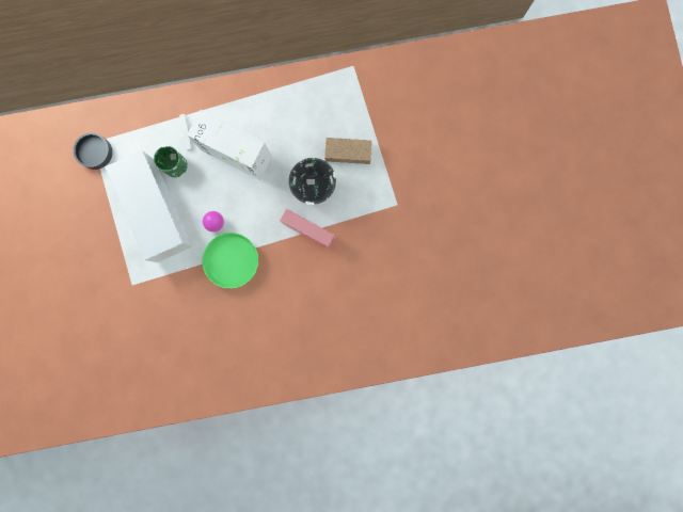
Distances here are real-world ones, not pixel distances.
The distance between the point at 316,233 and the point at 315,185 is 110 millimeters.
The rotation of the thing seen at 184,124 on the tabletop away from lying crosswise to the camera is 78 deg.
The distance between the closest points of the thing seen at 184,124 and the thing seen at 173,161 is 14 millimeters.
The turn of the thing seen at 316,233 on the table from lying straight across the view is 29 deg.
